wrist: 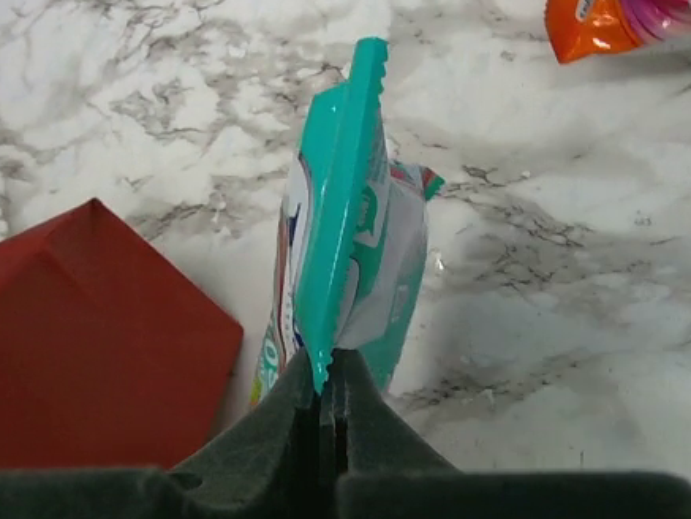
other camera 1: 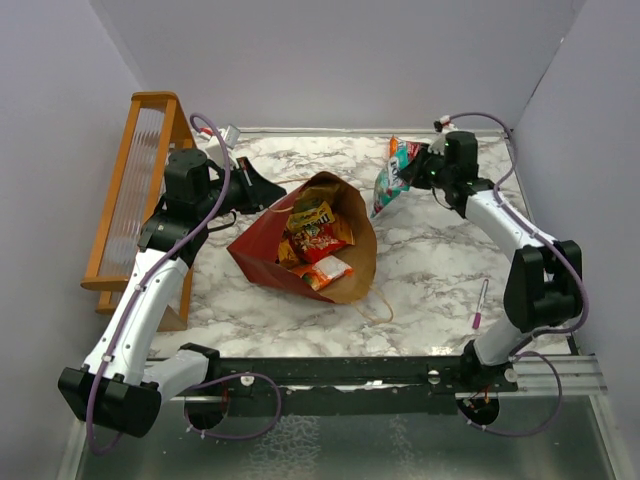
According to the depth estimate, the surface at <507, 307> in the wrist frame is 292 mm from the camera.
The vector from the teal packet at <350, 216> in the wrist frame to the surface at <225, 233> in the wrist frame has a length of 260 mm.
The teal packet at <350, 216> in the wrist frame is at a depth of 130 mm.
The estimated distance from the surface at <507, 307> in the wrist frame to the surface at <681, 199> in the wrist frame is 88 mm.
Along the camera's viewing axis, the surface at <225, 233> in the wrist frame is 379 mm out.
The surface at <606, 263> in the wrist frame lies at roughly 275 mm from the camera.
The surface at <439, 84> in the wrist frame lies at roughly 327 mm from the camera.
